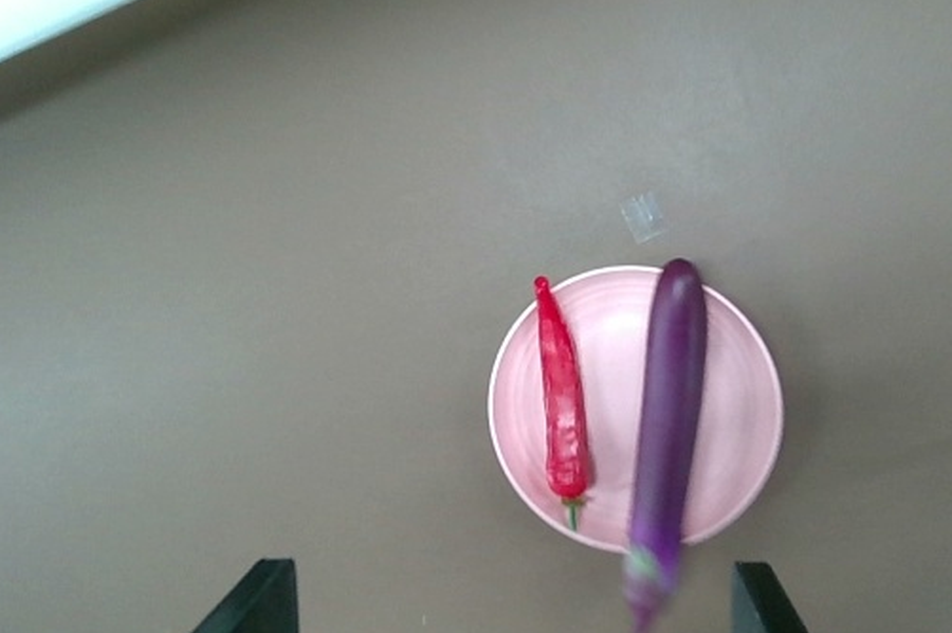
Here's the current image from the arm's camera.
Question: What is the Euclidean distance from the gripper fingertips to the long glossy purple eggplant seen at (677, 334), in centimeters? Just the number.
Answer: 31.1

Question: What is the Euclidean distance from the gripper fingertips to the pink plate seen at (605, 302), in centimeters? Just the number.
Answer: 34.4

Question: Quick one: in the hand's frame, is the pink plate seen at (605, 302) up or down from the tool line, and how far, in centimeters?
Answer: 3.1 up

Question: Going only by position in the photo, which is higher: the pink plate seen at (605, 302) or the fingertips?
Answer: the pink plate seen at (605, 302)

